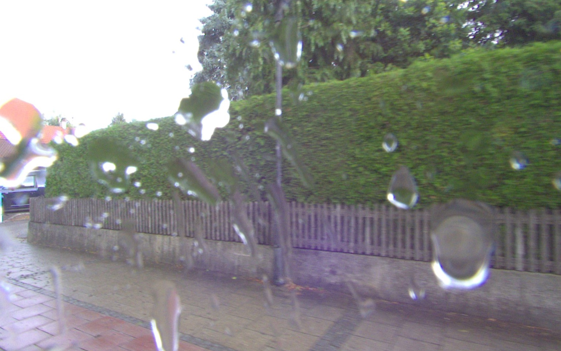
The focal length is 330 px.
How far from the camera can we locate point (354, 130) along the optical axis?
13.0 ft

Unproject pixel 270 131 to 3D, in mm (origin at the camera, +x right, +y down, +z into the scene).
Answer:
(-135, -574, 4602)

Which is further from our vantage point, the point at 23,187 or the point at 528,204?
the point at 23,187

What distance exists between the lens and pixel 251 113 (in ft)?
15.8

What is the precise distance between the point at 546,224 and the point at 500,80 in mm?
1342

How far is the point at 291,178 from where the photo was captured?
174 inches

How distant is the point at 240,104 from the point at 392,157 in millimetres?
2396

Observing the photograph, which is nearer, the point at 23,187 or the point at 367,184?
the point at 367,184

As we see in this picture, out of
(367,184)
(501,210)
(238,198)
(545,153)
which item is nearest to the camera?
(545,153)

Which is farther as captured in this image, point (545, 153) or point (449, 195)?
point (449, 195)

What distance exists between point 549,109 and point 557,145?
326mm

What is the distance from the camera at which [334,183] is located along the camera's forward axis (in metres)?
4.12

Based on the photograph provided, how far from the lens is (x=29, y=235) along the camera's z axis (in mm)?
8130

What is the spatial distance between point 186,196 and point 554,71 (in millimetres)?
4819

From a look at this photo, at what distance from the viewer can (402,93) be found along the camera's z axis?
3755 mm

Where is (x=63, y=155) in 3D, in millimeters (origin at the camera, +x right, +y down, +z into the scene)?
(-5256, -470, 7861)

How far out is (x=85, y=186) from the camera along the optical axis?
7.05m

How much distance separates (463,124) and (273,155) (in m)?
2.25

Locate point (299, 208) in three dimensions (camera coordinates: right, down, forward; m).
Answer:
(0.25, 0.41, 4.40)

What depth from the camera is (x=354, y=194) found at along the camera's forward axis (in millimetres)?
4006

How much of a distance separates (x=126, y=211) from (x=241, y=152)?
2882 millimetres

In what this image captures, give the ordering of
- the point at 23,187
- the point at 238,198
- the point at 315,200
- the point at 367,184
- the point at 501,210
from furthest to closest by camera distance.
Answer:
the point at 23,187 → the point at 238,198 → the point at 315,200 → the point at 367,184 → the point at 501,210

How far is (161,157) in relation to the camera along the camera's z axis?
18.8 ft
